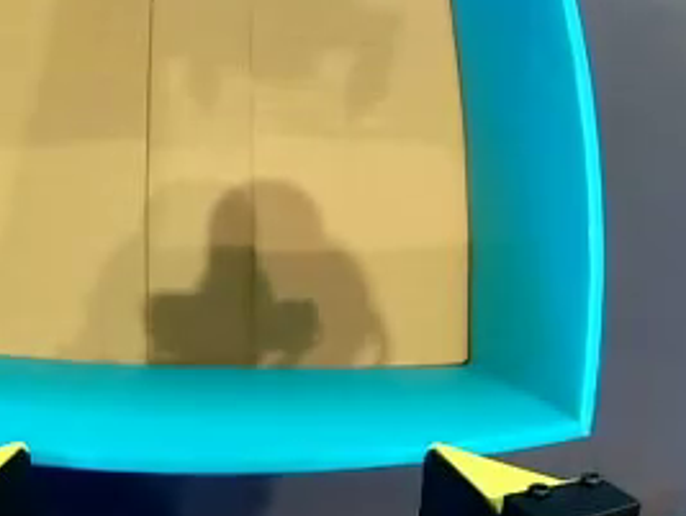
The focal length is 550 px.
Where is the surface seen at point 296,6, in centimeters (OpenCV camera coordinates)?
(-2.5, -16.8, 33.7)

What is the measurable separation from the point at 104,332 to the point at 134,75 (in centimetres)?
16.7

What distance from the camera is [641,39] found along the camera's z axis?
40.8 cm

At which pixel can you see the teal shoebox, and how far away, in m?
(563, 134), 0.249 m

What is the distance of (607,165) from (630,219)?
0.157 feet

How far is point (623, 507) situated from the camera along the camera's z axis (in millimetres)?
74

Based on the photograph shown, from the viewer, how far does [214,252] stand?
32.9cm

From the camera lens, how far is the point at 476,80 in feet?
1.111

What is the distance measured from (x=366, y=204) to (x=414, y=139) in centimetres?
5.5

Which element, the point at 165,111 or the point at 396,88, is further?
the point at 396,88

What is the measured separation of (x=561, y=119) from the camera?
0.817 ft

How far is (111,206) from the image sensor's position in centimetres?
31.5

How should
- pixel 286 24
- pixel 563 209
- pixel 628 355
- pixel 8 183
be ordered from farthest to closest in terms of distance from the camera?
pixel 628 355 > pixel 286 24 > pixel 8 183 > pixel 563 209

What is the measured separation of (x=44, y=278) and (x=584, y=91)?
1.072 ft

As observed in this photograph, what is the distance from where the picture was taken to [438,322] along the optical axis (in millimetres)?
361

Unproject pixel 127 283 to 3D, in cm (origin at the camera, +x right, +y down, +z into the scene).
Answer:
(-13.3, 1.6, 31.8)

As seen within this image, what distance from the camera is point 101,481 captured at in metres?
0.319
